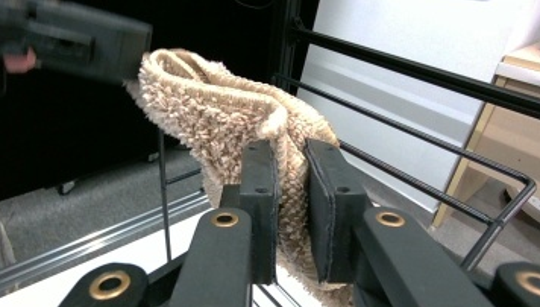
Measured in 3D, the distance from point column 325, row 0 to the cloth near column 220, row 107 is 150.5 centimeters.
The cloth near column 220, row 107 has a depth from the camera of 12.4 centimeters.
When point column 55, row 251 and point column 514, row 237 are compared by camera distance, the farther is point column 514, row 237.
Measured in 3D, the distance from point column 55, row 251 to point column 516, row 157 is 166.8 centimeters.
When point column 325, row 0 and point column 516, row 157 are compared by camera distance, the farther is point column 325, row 0.
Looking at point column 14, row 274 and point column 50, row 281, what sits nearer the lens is point column 50, row 281.
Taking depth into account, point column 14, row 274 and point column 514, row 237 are 193.7 centimeters apart.
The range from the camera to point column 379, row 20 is 129.7 centimeters.
